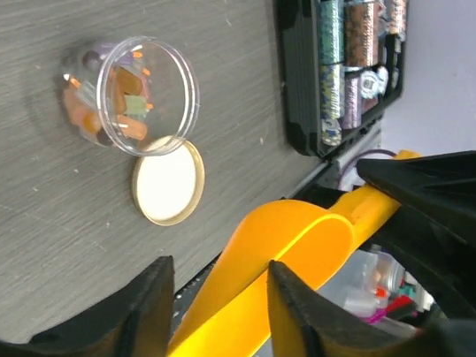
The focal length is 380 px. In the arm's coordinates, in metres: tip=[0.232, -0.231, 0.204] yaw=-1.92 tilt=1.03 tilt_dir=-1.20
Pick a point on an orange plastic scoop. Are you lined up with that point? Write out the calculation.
Orange plastic scoop: at (301, 234)
Where the gripper would land if it went straight down: (7, 194)
Error right in the image ≈ 0.036 m
Error up in the image ≈ 0.004 m
Image right, in the arm's axes = (cos(yaw), sin(yaw)) = (cos(-1.92), sin(-1.92)) = (-0.342, -0.940)
Image up, in the arm's axes = (-sin(yaw), cos(yaw)) = (0.940, -0.342)
Move = error right · image right + error up · image up = 0.036 · (-0.342, -0.940) + 0.004 · (0.940, -0.342) = (-0.009, -0.035) m
Target = tip + move = (0.232, -0.231) + (-0.009, -0.035) = (0.223, -0.266) m
Length of the move = √((-0.009)² + (-0.035)²) = 0.036 m
Lined up (within 0.02 m)? 0.036 ≥ 0.02, so no
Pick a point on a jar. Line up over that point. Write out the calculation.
Jar: at (132, 86)
Where the gripper would land if it went straight down: (7, 194)
Error right in the image ≈ 0.088 m
Error up in the image ≈ 0.074 m
Image right, in the arm's axes = (cos(yaw), sin(yaw)) = (cos(-1.92), sin(-1.92)) = (-0.342, -0.940)
Image up, in the arm's axes = (-sin(yaw), cos(yaw)) = (0.940, -0.342)
Move = error right · image right + error up · image up = 0.088 · (-0.342, -0.940) + 0.074 · (0.940, -0.342) = (0.039, -0.108) m
Target = tip + move = (0.232, -0.231) + (0.039, -0.108) = (0.271, -0.339) m
Length of the move = √(0.039² + (-0.108)²) = 0.115 m
Lined up before moving (within 0.02 m)? 0.115 ≥ 0.02, so no
